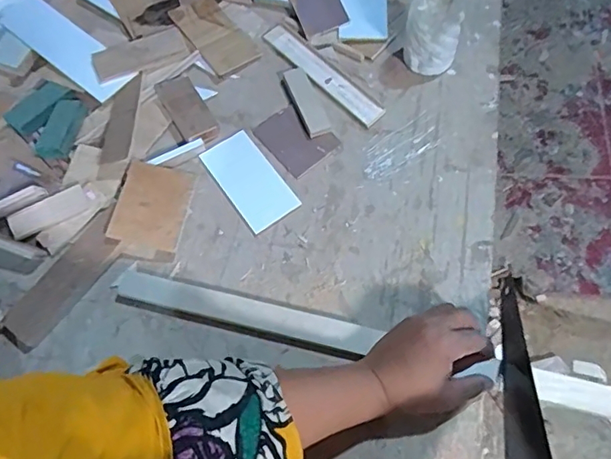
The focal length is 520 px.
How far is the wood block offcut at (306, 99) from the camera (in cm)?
65.0
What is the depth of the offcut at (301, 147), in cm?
63.7
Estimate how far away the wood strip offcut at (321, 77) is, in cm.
67.2
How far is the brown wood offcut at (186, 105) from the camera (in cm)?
65.4
